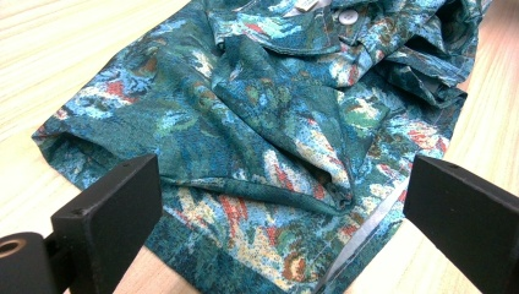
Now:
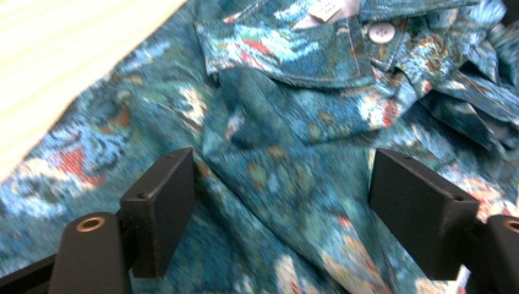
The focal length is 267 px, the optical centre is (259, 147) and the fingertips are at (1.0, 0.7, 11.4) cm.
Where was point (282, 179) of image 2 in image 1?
[269, 97]
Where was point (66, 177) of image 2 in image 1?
[111, 96]
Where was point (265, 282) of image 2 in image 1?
[255, 168]
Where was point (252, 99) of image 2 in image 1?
[249, 53]
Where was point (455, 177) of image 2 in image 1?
[404, 121]
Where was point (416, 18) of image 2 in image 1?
[374, 6]
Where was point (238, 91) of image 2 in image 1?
[239, 49]
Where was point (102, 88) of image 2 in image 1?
[136, 46]
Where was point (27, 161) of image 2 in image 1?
[84, 88]
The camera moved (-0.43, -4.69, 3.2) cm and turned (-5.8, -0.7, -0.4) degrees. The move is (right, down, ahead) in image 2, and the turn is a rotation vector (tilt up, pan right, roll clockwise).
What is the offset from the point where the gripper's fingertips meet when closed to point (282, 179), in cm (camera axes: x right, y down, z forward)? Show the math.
In image 1: (269, 97)
Lens distortion: small
Without the rotation = (269, 97) rotated by (5.8, 0.7, 0.4) degrees = (273, 68)
Disparity in y = 68 - 179 = -111 px
Pixels from centre = 68 - 147 = -79 px
Depth = (focal length * move down - pixels from centre * move ahead) / disparity = (267 * (-4.69) - (-79) * 3.2) / (-111) = (-1252.23 - (-252.8)) / (-111) = -999.43 / (-111) = 9.0 cm
Right of the camera = (x - centre x) * depth / focal length = (282 - 259) * 9.0 / 267 = 0.8 cm
Down from the camera = (y - centre y) * depth / focal length = (179 - 147) * 9.0 / 267 = 1.1 cm
From the fingertips = (right, down, depth) - fingertips = (0.8, 1.1, 9.0) - (1.0, 0.7, 11.4) = (-0.2, 0.4, -2.4) cm
Between the fingers? yes
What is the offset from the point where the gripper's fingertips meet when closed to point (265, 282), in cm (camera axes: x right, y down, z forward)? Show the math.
In image 1: (255, 168)
Lens distortion: small
Without the rotation = (255, 168) rotated by (5.8, 0.7, 0.4) degrees = (258, 141)
Disparity in y = 141 - 282 = -141 px
Pixels from centre = 141 - 147 = -6 px
Depth = (focal length * move down - pixels from centre * move ahead) / disparity = (267 * (-4.69) - (-6) * 3.2) / (-141) = (-1252.23 - (-19.2)) / (-141) = -1233.03 / (-141) = 8.7 cm
Right of the camera = (x - centre x) * depth / focal length = (265 - 259) * 8.7 / 267 = 0.2 cm
Down from the camera = (y - centre y) * depth / focal length = (282 - 147) * 8.7 / 267 = 4.4 cm
From the fingertips = (right, down, depth) - fingertips = (0.2, 4.4, 8.7) - (1.0, 0.7, 11.4) = (-0.8, 3.7, -2.7) cm
Between the fingers? no
